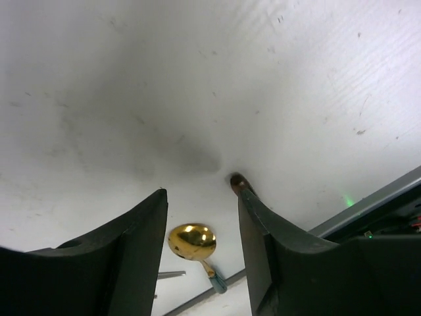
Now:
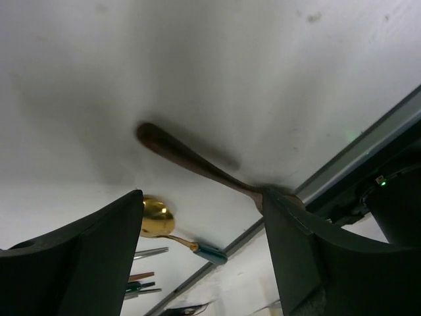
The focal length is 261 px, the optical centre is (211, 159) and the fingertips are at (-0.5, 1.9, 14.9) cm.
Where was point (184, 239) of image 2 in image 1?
[208, 265]
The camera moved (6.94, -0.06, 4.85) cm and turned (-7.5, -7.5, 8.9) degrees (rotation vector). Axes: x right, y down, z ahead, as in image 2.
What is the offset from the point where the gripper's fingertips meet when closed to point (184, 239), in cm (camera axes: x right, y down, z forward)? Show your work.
Match in image 1: (208, 265)
Lens distortion: small
Corrected for the turn = (208, 265) rotated by (7.5, 7.5, -8.9) degrees = (255, 225)
Parallax in x = 255 - 184 = 71 px
Pixels from centre = 255 - 211 = 44 px
Depth = (focal length × move right - pixels from centre × move ahead) / parallax = (261 × 6.94 - 44 × 4.85) / 71 = (1811.34 - 213.4) / 71 = 1597.94 / 71 = 22.5 cm
Right of the camera = (x - centre x) × depth / focal length = (184 - 211) × 22.5 / 261 = -2.3 cm
Down from the camera = (y - centre y) × depth / focal length = (239 - 159) × 22.5 / 261 = 6.9 cm
From the fingertips = (right, down, depth) - fingertips = (-2.3, 6.9, 22.5) - (-0.5, 1.9, 14.9) = (-1.8, 5.0, 7.6) cm
Between the fingers? no
